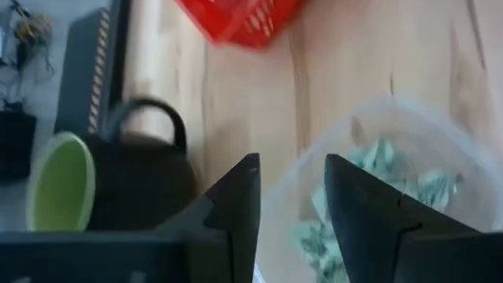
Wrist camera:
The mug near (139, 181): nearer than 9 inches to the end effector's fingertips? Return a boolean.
true
